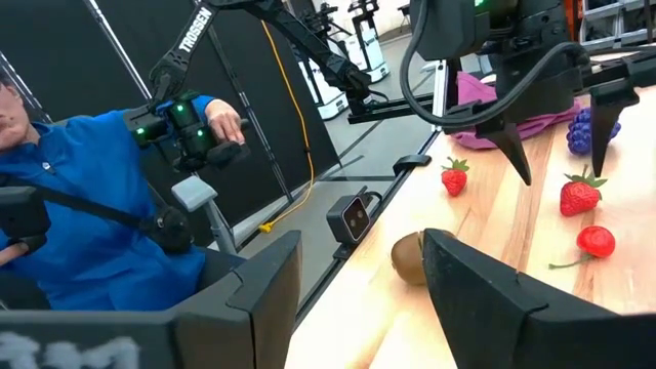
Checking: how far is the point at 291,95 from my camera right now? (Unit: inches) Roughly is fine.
101 in
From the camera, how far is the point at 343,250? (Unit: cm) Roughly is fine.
41 cm
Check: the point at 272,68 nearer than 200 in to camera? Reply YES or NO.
YES
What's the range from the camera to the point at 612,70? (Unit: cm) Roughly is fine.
27 cm
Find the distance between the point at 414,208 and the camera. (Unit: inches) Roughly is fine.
17 in
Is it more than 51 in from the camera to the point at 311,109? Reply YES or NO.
YES
